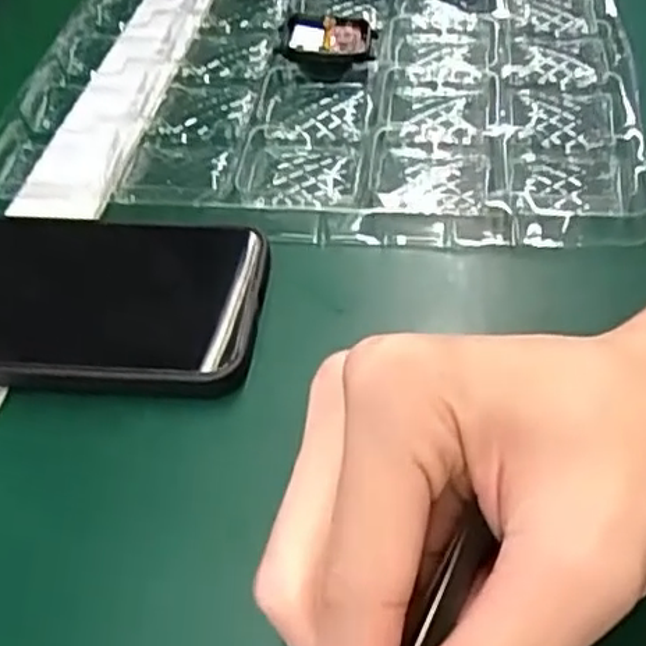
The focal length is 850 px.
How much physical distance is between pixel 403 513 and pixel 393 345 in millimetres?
36

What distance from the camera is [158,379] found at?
282 millimetres

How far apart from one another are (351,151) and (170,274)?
104mm

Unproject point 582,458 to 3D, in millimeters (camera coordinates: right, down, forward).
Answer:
(55, 29, 177)

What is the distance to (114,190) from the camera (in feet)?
1.191

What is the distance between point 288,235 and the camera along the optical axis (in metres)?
0.338

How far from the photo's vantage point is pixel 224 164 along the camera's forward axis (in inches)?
14.61

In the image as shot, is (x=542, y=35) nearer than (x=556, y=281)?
No

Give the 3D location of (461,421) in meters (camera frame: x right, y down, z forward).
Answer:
(0.029, 0.021, 0.177)

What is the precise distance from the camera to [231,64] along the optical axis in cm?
43.3

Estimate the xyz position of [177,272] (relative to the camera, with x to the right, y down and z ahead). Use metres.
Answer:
(-0.055, -0.019, 0.324)

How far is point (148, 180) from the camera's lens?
36.5cm

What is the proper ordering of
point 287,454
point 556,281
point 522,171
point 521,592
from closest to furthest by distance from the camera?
point 521,592 < point 287,454 < point 556,281 < point 522,171

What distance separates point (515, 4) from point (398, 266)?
0.208m

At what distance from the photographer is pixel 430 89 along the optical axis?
0.408 meters

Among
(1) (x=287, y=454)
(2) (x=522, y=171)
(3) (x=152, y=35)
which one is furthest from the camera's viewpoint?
(3) (x=152, y=35)

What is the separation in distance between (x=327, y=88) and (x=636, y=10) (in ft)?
0.909

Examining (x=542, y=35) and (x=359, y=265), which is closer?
(x=359, y=265)

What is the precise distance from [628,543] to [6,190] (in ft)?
0.970

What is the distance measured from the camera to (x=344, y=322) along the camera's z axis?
1.011ft

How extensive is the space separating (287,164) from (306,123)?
0.112 feet

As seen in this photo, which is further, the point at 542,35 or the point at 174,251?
the point at 542,35

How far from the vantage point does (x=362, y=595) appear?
0.169 m
